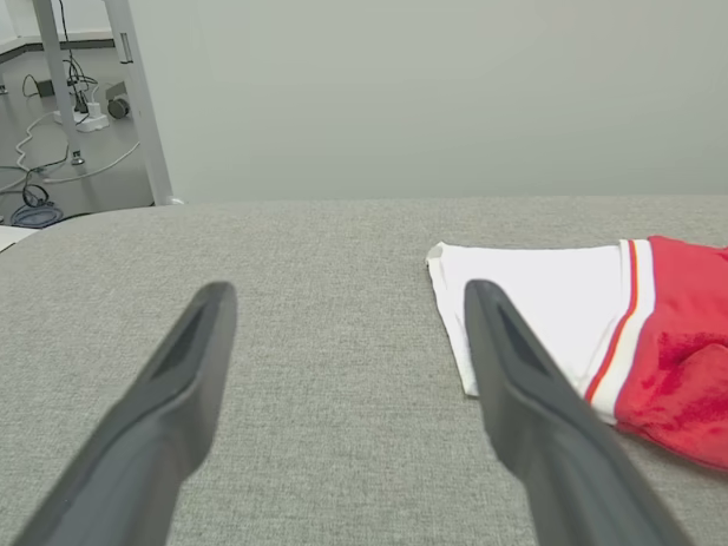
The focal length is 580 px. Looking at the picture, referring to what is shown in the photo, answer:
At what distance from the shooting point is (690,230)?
1.286ft

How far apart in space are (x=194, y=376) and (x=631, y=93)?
2.203 ft

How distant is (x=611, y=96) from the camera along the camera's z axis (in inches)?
25.11

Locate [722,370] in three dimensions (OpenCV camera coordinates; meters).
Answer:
(0.146, 0.040, 0.242)

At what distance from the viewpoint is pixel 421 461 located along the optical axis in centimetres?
24.1

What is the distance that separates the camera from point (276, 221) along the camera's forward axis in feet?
1.420

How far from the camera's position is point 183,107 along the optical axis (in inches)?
27.01

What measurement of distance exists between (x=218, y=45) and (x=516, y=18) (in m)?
0.326

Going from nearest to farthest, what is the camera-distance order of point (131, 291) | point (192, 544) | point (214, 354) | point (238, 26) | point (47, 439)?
1. point (214, 354)
2. point (192, 544)
3. point (47, 439)
4. point (131, 291)
5. point (238, 26)

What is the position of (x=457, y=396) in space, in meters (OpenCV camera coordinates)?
(0.042, 0.057, 0.269)

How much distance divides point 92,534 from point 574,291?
30.4 cm

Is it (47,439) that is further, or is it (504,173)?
(504,173)

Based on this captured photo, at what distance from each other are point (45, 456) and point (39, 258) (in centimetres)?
21.7

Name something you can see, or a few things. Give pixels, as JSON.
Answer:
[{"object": "white sleeve", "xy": [526, 300]}]

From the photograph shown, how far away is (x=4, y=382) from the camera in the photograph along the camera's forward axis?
0.295 metres

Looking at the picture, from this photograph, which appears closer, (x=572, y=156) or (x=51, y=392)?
(x=51, y=392)

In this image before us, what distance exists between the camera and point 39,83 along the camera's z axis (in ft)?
7.256

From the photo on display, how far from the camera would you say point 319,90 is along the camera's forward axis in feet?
2.164
